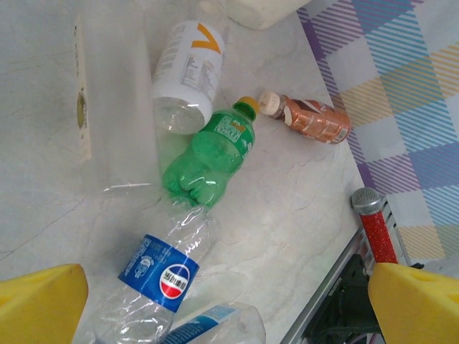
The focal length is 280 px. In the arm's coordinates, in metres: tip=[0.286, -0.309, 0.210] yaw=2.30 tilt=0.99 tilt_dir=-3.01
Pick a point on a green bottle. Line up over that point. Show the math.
Green bottle: pixel (198, 175)
Spot straight below the gripper: (78, 269)
Gap right in the picture ≈ 0.080 m
Gap up in the picture ≈ 0.083 m
Picture right, in the arm's axes = (cos(yaw), sin(yaw)) = (cos(2.30), sin(2.30)) = (-0.666, 0.746)
Picture up, in the arm's axes = (-sin(yaw), cos(yaw)) = (-0.746, -0.666)
Move = gap right × picture right + gap up × picture up = 0.080 × (-0.666, 0.746) + 0.083 × (-0.746, -0.666) = (-0.115, 0.004) m
New position = tip + move = (0.286, -0.309) + (-0.115, 0.004) = (0.171, -0.305) m
Distance to move = √((-0.115)² + 0.004²) = 0.115 m
Lined up before the move (within 0.02 m)? 0.115 ≥ 0.02, so no
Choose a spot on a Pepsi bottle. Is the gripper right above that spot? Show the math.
Pepsi bottle: pixel (136, 314)
Spot straight below the gripper: (78, 269)
Gap right in the picture ≈ 0.033 m
Gap up in the picture ≈ -0.032 m
Picture right, in the arm's axes = (cos(yaw), sin(yaw)) = (cos(2.30), sin(2.30)) = (-0.666, 0.746)
Picture up, in the arm's axes = (-sin(yaw), cos(yaw)) = (-0.746, -0.666)
Move = gap right × picture right + gap up × picture up = 0.033 × (-0.666, 0.746) + (-0.032) × (-0.746, -0.666) = (0.002, 0.046) m
New position = tip + move = (0.286, -0.309) + (0.002, 0.046) = (0.288, -0.263) m
Distance to move = √(0.002² + 0.046²) = 0.046 m
Lined up (within 0.02 m)? 0.046 ≥ 0.02, so no
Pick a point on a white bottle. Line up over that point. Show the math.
White bottle: pixel (188, 67)
Spot straight below the gripper: (78, 269)
Gap right in the picture ≈ 0.052 m
Gap up in the picture ≈ 0.178 m
Picture right, in the arm's axes = (cos(yaw), sin(yaw)) = (cos(2.30), sin(2.30)) = (-0.666, 0.746)
Picture up, in the arm's axes = (-sin(yaw), cos(yaw)) = (-0.746, -0.666)
Move = gap right × picture right + gap up × picture up = 0.052 × (-0.666, 0.746) + 0.178 × (-0.746, -0.666) = (-0.167, -0.080) m
New position = tip + move = (0.286, -0.309) + (-0.167, -0.080) = (0.119, -0.389) m
Distance to move = √((-0.167)² + (-0.080)²) = 0.185 m
Lined up before the move (within 0.02 m)? 0.185 ≥ 0.02, so no
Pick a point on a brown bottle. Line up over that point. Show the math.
Brown bottle: pixel (313, 118)
Spot straight below the gripper: (78, 269)
Gap right in the picture ≈ 0.281 m
Gap up in the picture ≈ 0.211 m
Picture right, in the arm's axes = (cos(yaw), sin(yaw)) = (cos(2.30), sin(2.30)) = (-0.666, 0.746)
Picture up, in the arm's axes = (-sin(yaw), cos(yaw)) = (-0.746, -0.666)
Move = gap right × picture right + gap up × picture up = 0.281 × (-0.666, 0.746) + 0.211 × (-0.746, -0.666) = (-0.345, 0.069) m
New position = tip + move = (0.286, -0.309) + (-0.345, 0.069) = (-0.059, -0.240) m
Distance to move = √((-0.345)² + 0.069²) = 0.352 m
Lined up before the move (within 0.02 m)? 0.352 ≥ 0.02, so no
